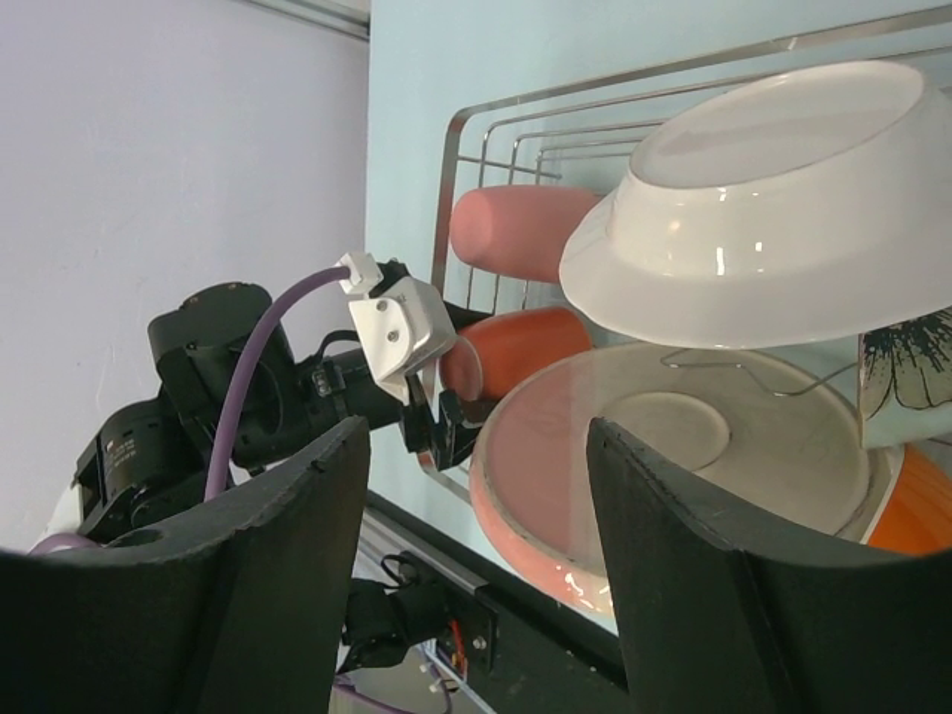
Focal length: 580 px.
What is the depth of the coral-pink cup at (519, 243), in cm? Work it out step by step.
Real span: about 6.7 cm
Edges: (515, 277), (528, 185)
Span in pixels = sqrt((528 - 515)^2 + (277 - 185)^2) = 93 px
Distance from the camera = focal length * real span / span in pixels = 580 * 6.7 / 93 = 41.8 cm
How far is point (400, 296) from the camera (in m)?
0.316
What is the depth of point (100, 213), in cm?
70.8
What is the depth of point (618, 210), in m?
0.272
